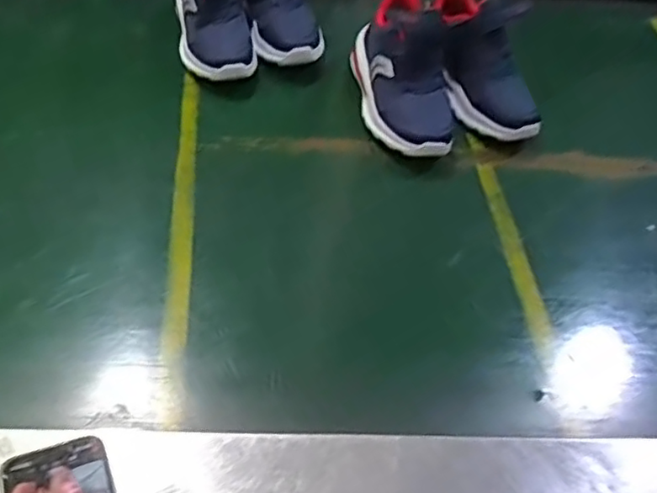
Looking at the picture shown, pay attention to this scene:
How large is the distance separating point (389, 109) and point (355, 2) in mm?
330

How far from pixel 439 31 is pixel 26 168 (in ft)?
1.579

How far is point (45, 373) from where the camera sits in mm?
497

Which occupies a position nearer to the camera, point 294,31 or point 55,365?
point 55,365

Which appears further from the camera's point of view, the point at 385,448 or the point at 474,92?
the point at 474,92

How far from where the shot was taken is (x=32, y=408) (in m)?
0.474

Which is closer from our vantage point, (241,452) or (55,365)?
(241,452)

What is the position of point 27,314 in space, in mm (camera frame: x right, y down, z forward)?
(-279, 62, 531)

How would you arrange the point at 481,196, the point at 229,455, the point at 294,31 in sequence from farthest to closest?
the point at 294,31
the point at 481,196
the point at 229,455

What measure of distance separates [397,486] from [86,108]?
2.796 ft

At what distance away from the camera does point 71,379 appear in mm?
498

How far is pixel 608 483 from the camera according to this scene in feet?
1.571

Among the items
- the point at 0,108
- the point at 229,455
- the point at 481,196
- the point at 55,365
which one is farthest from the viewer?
the point at 0,108

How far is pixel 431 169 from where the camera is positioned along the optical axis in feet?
2.418

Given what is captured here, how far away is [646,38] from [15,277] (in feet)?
3.129

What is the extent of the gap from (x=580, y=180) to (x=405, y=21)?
0.877ft

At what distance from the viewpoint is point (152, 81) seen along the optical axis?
103.1cm

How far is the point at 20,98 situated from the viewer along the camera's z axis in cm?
98.4

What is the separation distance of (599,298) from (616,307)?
17 mm

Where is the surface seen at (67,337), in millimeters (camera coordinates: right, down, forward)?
(-236, 82, 523)

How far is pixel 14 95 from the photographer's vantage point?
976mm

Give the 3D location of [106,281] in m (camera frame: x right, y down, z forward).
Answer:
(-0.215, 0.034, 0.567)

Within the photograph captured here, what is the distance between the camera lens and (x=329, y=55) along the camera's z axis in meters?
1.064
